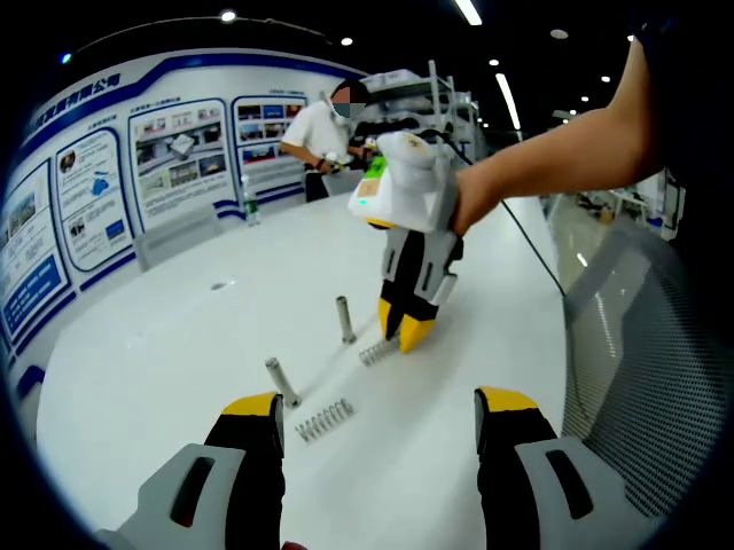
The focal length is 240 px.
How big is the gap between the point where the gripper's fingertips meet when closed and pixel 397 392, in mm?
104

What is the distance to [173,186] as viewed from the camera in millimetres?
1353

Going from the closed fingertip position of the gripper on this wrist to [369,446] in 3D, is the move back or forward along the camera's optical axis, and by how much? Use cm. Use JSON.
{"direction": "forward", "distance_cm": 4.5}

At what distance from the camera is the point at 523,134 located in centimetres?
342.7

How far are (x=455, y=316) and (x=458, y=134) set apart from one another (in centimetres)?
283.6

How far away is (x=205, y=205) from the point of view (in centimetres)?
85.1

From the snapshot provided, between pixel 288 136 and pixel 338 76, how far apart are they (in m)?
2.045

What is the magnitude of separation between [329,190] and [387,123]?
1.327 metres

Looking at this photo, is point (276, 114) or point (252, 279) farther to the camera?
point (276, 114)

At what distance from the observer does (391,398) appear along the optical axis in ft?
0.664

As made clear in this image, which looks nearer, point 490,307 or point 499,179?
point 499,179

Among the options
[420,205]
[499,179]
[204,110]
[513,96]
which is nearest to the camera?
[420,205]

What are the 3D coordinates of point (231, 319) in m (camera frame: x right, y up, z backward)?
(-0.224, -0.060, -0.333)

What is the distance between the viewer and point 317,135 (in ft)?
4.252

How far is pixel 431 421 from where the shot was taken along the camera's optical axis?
17.6cm

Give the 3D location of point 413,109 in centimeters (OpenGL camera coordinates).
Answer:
(44.9, 192.8, -221.4)

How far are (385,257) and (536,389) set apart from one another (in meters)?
0.210

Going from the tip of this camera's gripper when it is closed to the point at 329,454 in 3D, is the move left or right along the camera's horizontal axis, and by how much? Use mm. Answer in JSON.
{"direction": "left", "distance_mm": 38}

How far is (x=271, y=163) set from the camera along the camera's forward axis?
207.6 centimetres

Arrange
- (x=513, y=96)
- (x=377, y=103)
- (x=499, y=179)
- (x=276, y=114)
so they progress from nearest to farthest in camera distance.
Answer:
(x=499, y=179)
(x=276, y=114)
(x=377, y=103)
(x=513, y=96)

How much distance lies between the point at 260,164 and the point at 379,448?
2479mm

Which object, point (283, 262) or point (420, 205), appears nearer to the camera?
point (420, 205)

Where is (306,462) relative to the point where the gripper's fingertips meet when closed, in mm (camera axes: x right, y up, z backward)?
(-56, -85, -32)

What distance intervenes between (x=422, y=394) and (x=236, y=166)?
2352 millimetres

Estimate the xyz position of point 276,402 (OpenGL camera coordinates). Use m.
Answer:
(-0.044, -0.055, -0.094)

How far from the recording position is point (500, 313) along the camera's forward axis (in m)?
0.291

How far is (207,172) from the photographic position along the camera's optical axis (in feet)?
5.161
